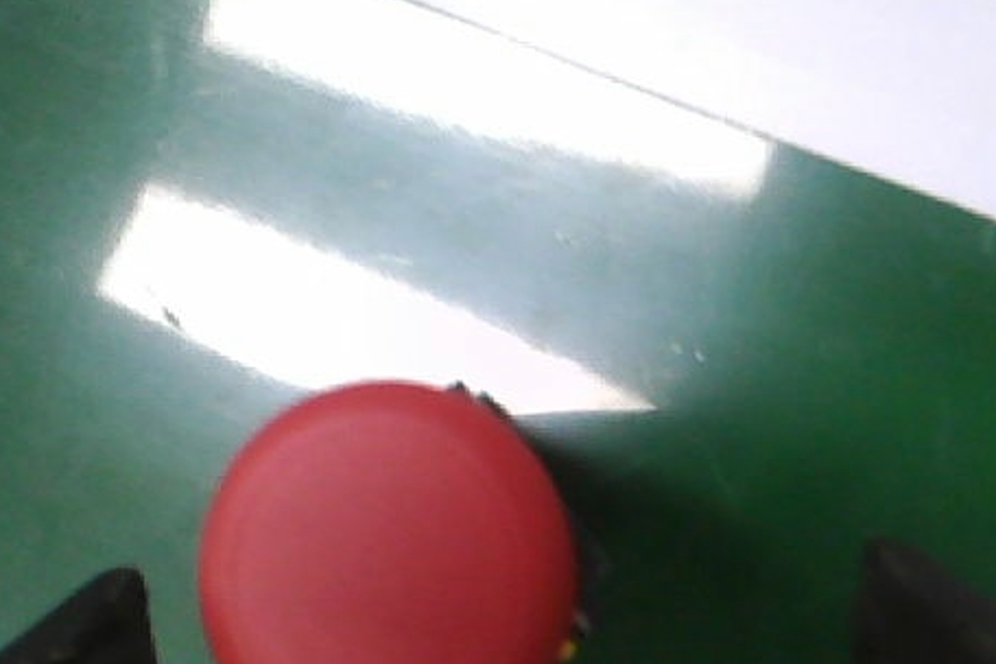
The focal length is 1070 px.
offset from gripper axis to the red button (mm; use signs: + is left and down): [13, -13]
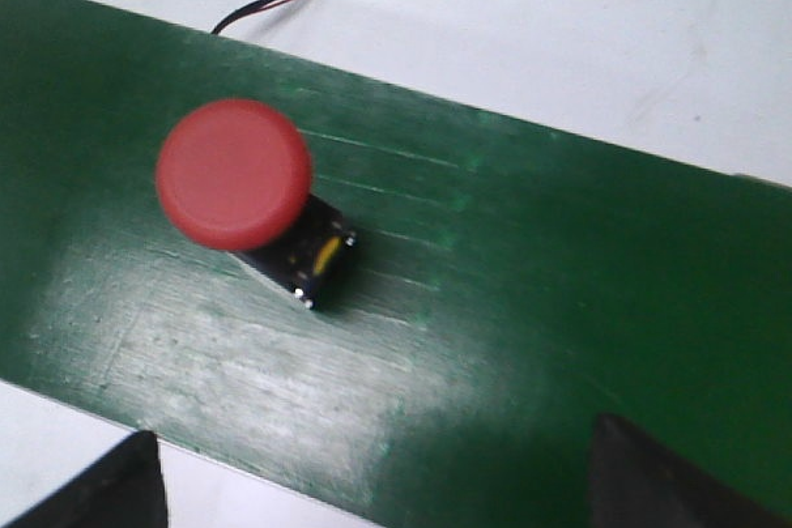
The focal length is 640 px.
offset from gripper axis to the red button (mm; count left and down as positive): [34, -47]
